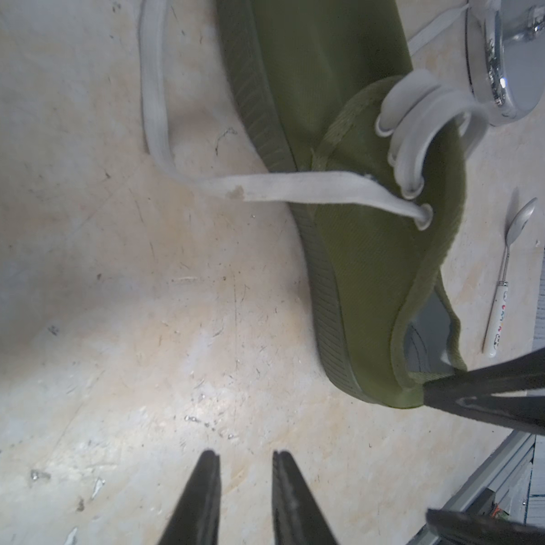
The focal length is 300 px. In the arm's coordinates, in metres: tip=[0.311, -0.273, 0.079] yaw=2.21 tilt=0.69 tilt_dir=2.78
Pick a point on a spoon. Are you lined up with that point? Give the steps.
Spoon: pixel (502, 284)
Going straight down, the gripper lands at: (161, 387)
Error right in the image ≈ 0.424 m
Error up in the image ≈ 0.020 m
Image right, in the arm's axes = (cos(yaw), sin(yaw)) = (cos(2.21), sin(2.21)) = (-0.597, 0.803)
Image up, in the arm's axes = (-sin(yaw), cos(yaw)) = (-0.803, -0.597)
Move = error right × image right + error up × image up = 0.424 × (-0.597, 0.803) + 0.020 × (-0.803, -0.597) = (-0.269, 0.329) m
Goal = tip + move = (0.311, -0.273) + (-0.269, 0.329) = (0.042, 0.056) m
Length of the move = √((-0.269)² + 0.329²) = 0.425 m
Lined up (within 0.02 m)? 0.425 ≥ 0.02, so no
